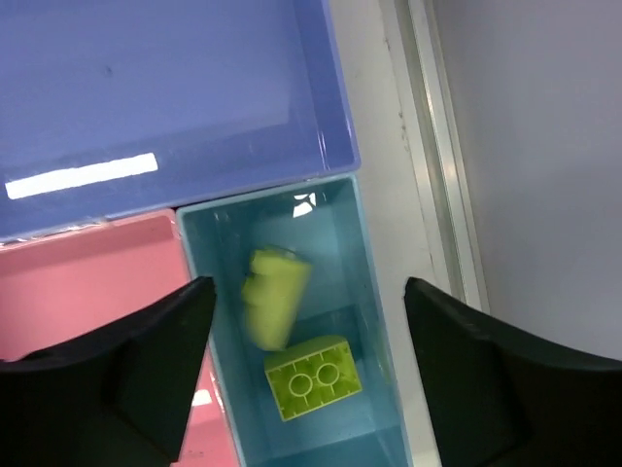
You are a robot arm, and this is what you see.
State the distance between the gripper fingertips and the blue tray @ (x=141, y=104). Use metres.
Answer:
The straight-line distance between the gripper tips and the blue tray @ (x=141, y=104) is 0.140 m.
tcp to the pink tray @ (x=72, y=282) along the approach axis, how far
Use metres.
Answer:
For the fingertips to be even with the pink tray @ (x=72, y=282), the arm must advance 0.034 m.
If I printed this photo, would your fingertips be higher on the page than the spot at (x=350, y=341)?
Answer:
Yes.
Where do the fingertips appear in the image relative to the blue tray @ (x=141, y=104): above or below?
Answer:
The fingertips appear below the blue tray @ (x=141, y=104) in the image.
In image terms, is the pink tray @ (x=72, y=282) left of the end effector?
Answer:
Yes.
